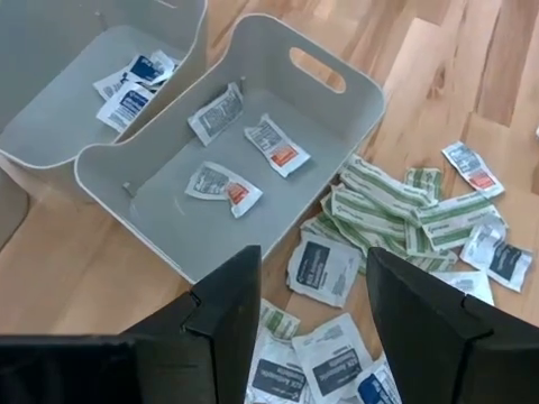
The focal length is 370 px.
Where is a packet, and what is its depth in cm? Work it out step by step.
Pixel: (217, 184)
Endpoints: (193, 174), (254, 203)
Apparent size = sqrt((254 - 193)^2 + (203 - 174)^2) = 68 px
True size ≈ 5.5 cm
Distance from the camera = focal length * true size / apparent size = 370 * 5.5 / 68 = 29.9 cm
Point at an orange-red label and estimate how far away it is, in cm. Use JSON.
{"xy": [284, 155], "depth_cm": 32.6}
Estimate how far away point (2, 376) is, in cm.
3.5
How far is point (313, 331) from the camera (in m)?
0.273
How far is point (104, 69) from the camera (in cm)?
35.3
